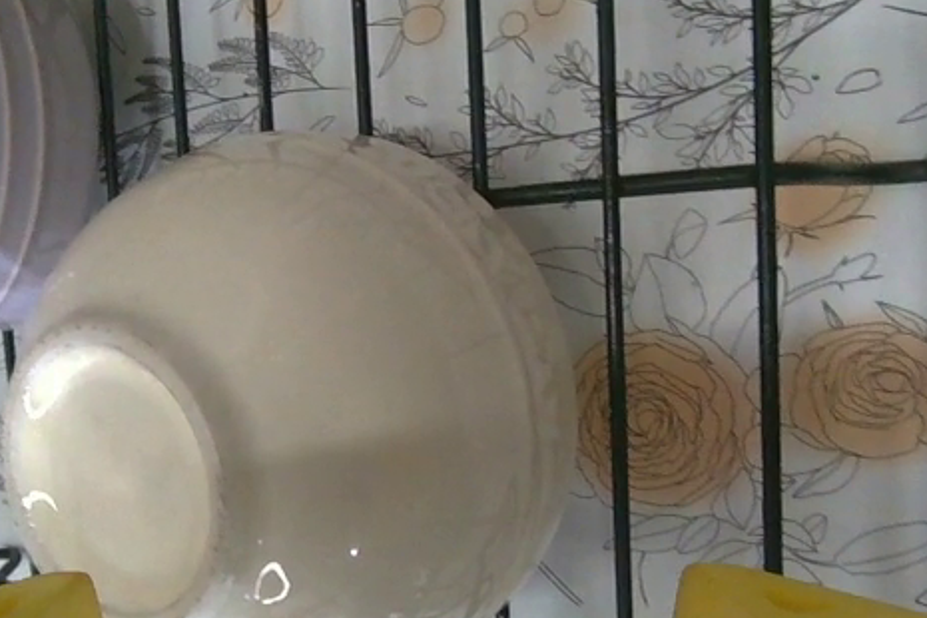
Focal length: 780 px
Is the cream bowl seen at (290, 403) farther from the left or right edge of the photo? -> right
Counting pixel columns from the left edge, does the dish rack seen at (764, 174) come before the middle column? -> no
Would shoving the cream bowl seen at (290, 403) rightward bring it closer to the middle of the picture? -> yes
